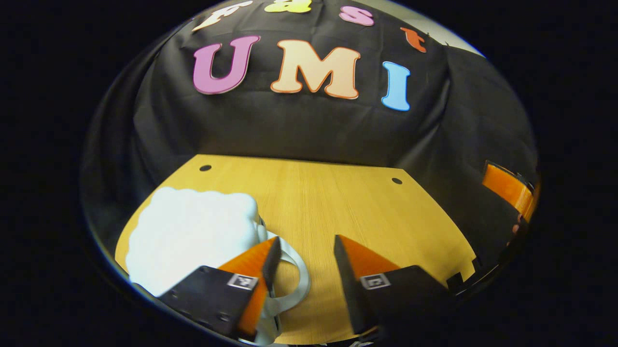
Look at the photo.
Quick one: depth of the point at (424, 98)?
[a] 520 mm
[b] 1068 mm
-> a
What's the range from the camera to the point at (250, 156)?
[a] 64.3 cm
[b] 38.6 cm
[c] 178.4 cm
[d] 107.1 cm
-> a
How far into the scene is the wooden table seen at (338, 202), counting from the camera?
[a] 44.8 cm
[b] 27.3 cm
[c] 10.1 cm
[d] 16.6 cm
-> a
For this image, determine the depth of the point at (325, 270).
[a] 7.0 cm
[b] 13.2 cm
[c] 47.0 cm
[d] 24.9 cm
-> d
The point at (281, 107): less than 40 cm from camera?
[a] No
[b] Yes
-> a
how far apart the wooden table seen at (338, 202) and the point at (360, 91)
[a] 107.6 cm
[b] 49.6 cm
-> b
